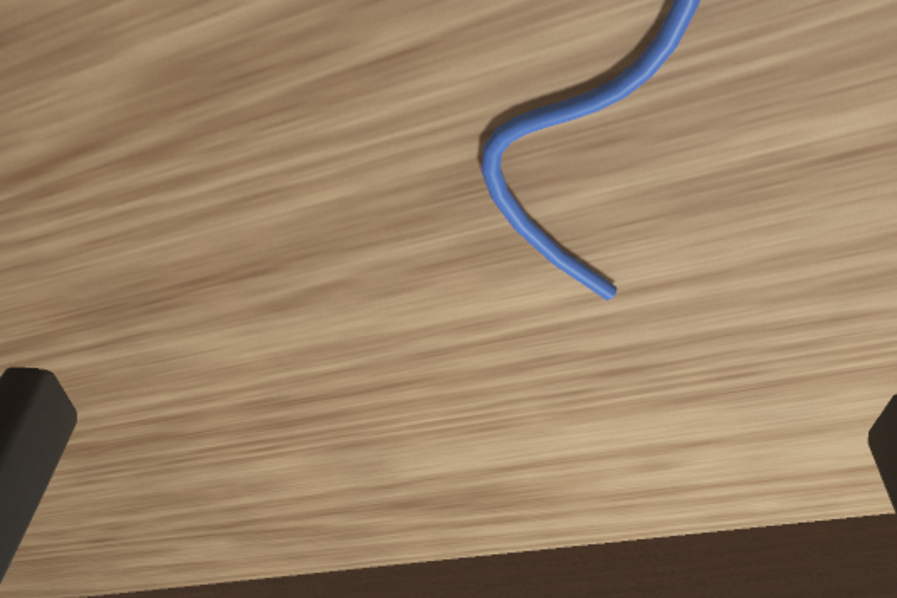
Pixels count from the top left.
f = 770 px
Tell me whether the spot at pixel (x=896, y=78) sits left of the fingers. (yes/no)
No.
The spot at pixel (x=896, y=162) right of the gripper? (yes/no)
Yes.
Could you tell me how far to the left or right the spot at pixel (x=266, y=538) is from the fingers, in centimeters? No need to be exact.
13 left
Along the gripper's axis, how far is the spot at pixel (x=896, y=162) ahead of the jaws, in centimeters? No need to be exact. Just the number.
13
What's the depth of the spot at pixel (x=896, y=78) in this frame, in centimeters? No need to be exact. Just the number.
21
